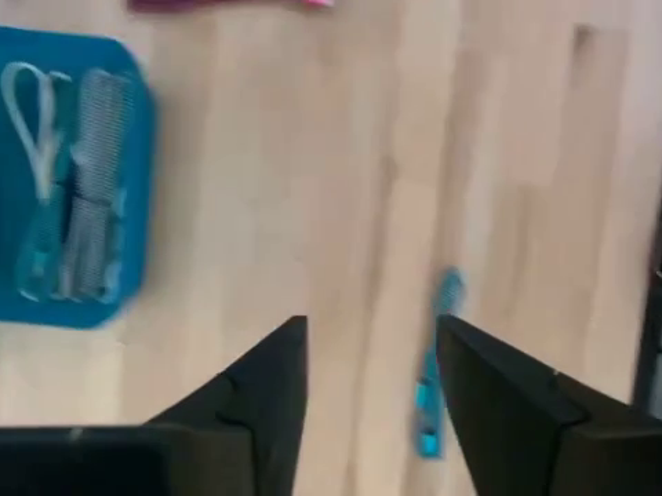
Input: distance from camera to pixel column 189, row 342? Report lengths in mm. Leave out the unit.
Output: 354
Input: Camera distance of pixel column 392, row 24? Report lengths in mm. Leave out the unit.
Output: 350
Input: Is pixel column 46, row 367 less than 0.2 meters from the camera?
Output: Nope.
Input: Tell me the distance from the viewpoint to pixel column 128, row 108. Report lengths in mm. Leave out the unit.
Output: 301
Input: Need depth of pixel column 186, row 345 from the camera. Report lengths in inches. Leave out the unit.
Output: 13.9
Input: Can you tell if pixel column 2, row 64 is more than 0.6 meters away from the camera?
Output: Nope.
